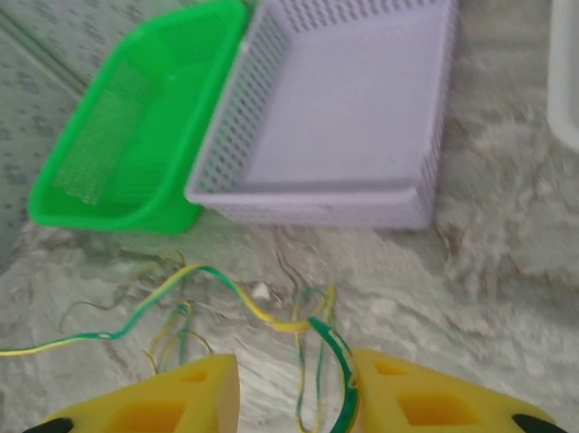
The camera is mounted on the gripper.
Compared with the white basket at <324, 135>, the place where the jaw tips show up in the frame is lower.
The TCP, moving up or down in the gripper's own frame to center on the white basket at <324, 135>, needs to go 6.8cm down.
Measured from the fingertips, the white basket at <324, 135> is 44.9cm away.
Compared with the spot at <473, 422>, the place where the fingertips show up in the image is higher.
